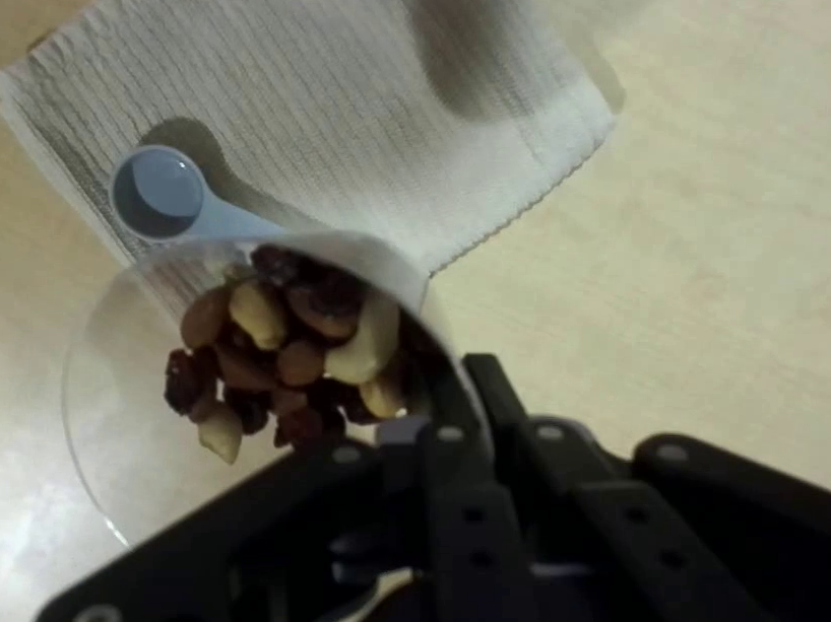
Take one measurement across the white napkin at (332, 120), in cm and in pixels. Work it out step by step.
Real size ≈ 27.3 cm
Edges: (6, 120), (613, 120)
Size in pixels = 613 − 6 = 607 px
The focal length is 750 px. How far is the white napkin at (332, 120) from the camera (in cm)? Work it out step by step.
Distance = focal length × real size ÷ size in pixels = 750 × 27.3 ÷ 607 = 33.7 cm
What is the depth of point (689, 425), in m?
0.390
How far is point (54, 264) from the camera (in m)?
0.363
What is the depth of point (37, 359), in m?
0.374
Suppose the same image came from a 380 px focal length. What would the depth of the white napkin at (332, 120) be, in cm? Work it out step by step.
Distance = focal length × real size ÷ size in pixels = 380 × 27.3 ÷ 607 = 17.1 cm
